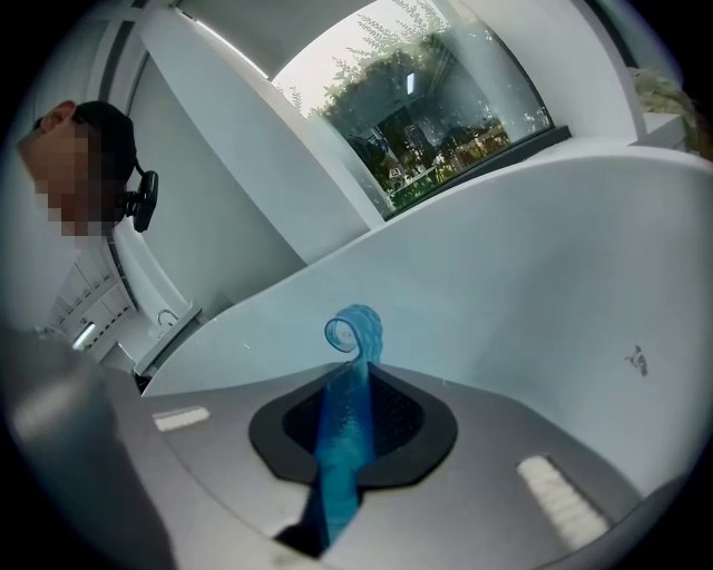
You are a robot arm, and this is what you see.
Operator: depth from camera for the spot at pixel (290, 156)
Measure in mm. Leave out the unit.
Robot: 298
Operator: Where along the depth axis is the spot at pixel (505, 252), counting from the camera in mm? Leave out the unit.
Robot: 223
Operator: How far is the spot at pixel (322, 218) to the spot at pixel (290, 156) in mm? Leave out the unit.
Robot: 158
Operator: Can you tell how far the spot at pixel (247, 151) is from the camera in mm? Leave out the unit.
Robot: 300
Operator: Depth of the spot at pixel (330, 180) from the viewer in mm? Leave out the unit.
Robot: 315
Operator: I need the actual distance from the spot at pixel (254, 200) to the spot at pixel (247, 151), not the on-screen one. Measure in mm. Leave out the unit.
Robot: 125
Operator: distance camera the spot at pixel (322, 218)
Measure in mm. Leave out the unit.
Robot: 362
